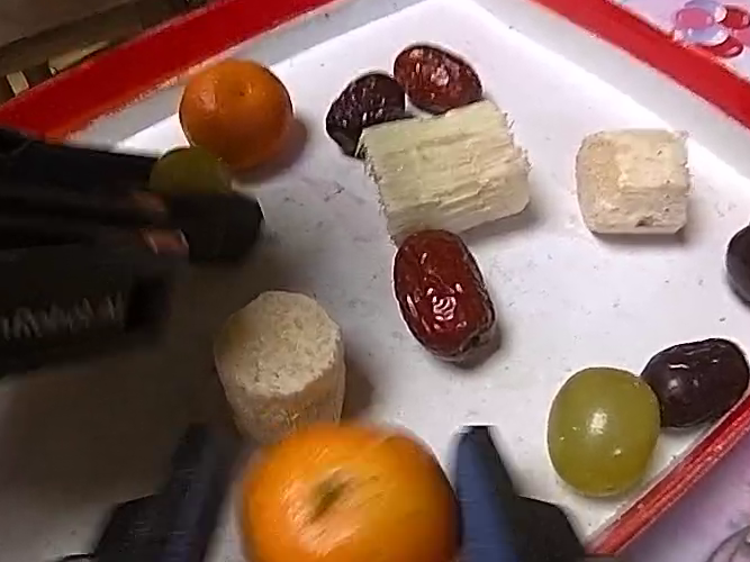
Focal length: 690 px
With image x growing to the right, if the target is the orange seen at (x=349, y=514) and the gripper is at the dark fruit seen at (x=698, y=382), is the error (target x minus gripper x) positive or negative?
negative
Turned upside down by a half turn, would the image show the dark fruit seen at (x=698, y=382) in its left half?
yes
If the picture were mirrored top-to-bottom, would the dark fruit seen at (x=698, y=382) then sit nearer the bottom edge than the date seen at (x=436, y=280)?
no
In standard image coordinates, where y grows downward, which of the date or the dark fruit seen at (x=698, y=382) has the larger y value?
the dark fruit
